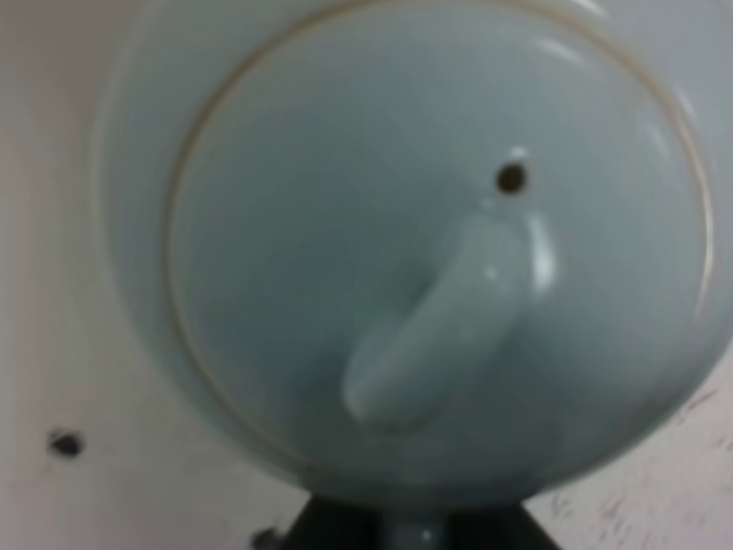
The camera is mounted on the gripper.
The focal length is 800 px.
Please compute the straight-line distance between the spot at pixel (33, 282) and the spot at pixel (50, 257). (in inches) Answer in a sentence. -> They're about 0.3 inches apart.
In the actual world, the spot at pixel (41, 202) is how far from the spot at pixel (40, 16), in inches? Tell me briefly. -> Close to 1.7 inches.
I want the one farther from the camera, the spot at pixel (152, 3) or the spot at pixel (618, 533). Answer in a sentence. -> I'd go with the spot at pixel (618, 533).
